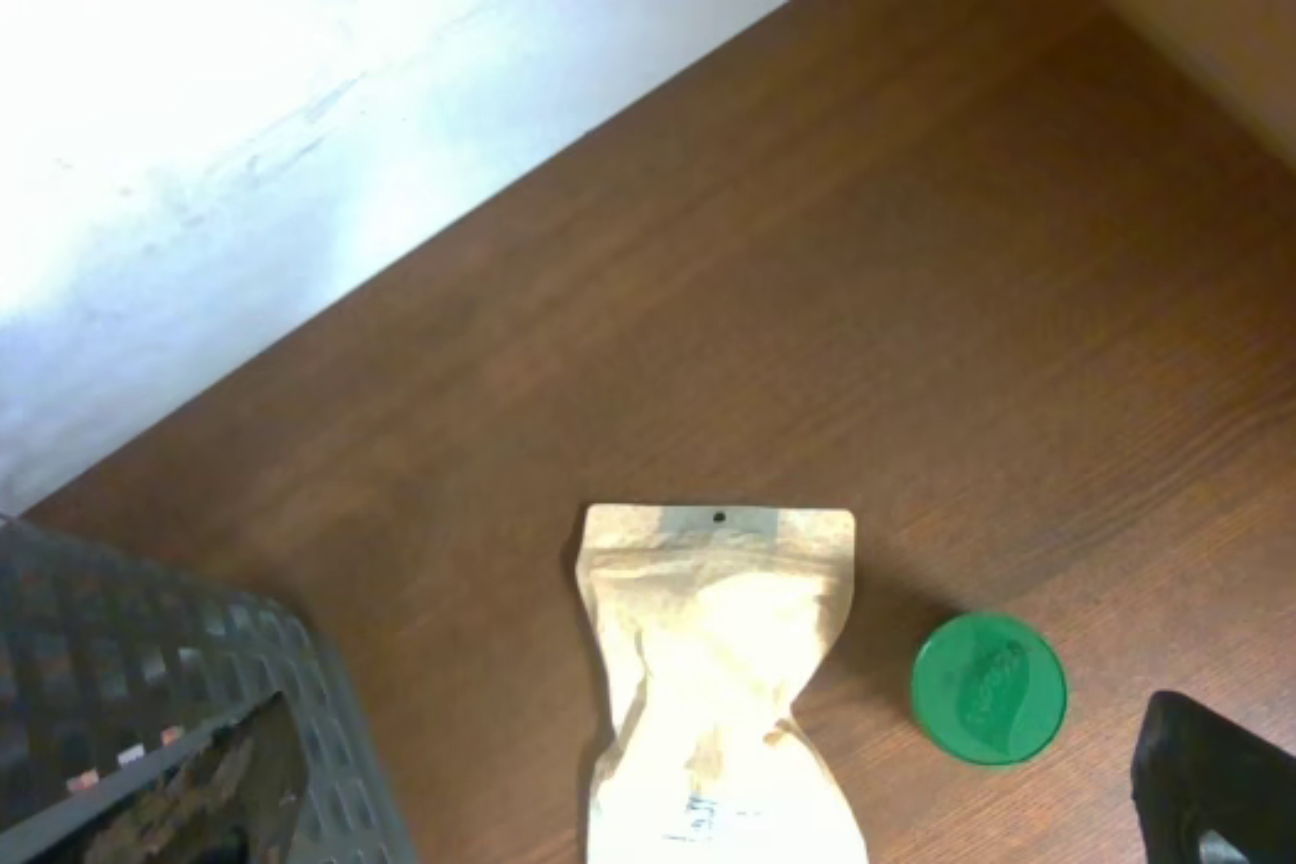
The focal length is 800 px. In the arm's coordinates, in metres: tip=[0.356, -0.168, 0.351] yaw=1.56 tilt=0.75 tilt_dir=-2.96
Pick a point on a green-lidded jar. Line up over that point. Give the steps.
Green-lidded jar: at (986, 687)
Spot straight below the gripper: (844, 701)
Offset right in the picture ≈ 0.065 m
Offset up in the picture ≈ 0.007 m
Picture right, in the arm's axes = (cos(yaw), sin(yaw)) = (cos(1.56), sin(1.56)) = (0.011, 1.000)
Picture up, in the arm's axes = (-sin(yaw), cos(yaw)) = (-1.000, 0.011)
Move = offset right × picture right + offset up × picture up = 0.065 × (0.011, 1.000) + 0.007 × (-1.000, 0.011) = (-0.006, 0.065) m
Goal = tip + move = (0.356, -0.168) + (-0.006, 0.065) = (0.350, -0.103) m
Distance to move = √((-0.006)² + 0.065²) = 0.065 m
Lined up already (within 0.02 m)? 0.065 ≥ 0.02, so no
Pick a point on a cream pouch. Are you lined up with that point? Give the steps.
Cream pouch: at (714, 692)
Spot straight below the gripper: (844, 701)
Offset right in the picture ≈ -0.064 m
Offset up in the picture ≈ 0.004 m
Picture right, in the arm's axes = (cos(yaw), sin(yaw)) = (cos(1.56), sin(1.56)) = (0.011, 1.000)
Picture up, in the arm's axes = (-sin(yaw), cos(yaw)) = (-1.000, 0.011)
Move = offset right × picture right + offset up × picture up = -0.064 × (0.011, 1.000) + 0.004 × (-1.000, 0.011) = (-0.005, -0.064) m
Goal = tip + move = (0.356, -0.168) + (-0.005, -0.064) = (0.351, -0.232) m
Distance to move = √((-0.005)² + (-0.064)²) = 0.064 m
Lined up (within 0.02 m)? 0.064 ≥ 0.02, so no
